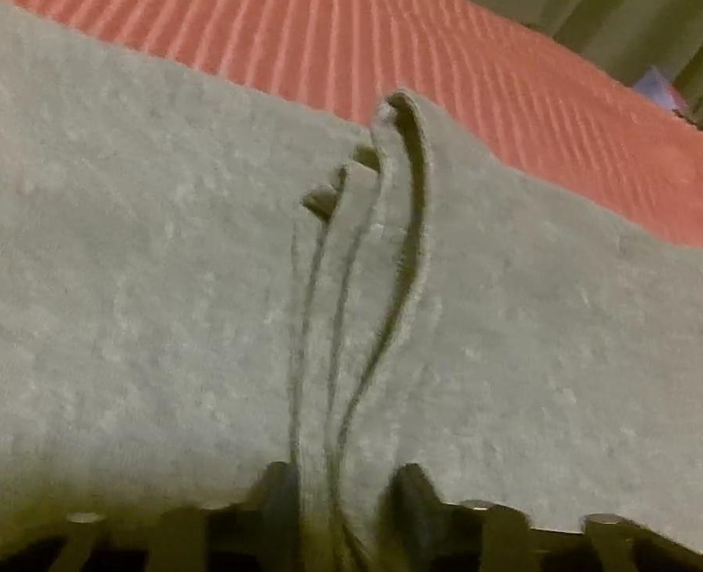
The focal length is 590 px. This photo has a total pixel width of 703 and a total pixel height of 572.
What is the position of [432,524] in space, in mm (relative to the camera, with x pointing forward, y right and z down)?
(105, 16, 45)

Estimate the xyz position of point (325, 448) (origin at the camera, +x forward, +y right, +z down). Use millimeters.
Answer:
(144, -6, 41)

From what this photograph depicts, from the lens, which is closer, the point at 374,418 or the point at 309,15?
the point at 374,418

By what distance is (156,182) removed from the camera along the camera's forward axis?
172mm

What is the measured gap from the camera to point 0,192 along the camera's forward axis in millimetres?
147

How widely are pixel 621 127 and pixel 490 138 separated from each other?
177mm

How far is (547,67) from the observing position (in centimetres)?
42.0

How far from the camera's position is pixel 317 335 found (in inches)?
6.39

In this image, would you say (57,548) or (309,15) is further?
(309,15)

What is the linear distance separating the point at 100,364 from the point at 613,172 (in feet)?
1.097

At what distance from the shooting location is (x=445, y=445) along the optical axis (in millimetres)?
157

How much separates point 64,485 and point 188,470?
0.100 ft

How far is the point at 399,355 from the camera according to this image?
164 millimetres

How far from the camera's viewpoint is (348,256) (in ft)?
0.592

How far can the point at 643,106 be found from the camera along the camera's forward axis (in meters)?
0.483

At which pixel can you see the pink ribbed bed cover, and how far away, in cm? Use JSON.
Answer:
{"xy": [299, 1], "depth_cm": 31.5}

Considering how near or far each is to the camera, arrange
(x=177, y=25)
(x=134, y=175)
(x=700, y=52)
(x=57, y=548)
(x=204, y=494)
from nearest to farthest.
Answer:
(x=57, y=548)
(x=204, y=494)
(x=134, y=175)
(x=177, y=25)
(x=700, y=52)

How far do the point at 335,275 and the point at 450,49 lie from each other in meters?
0.245
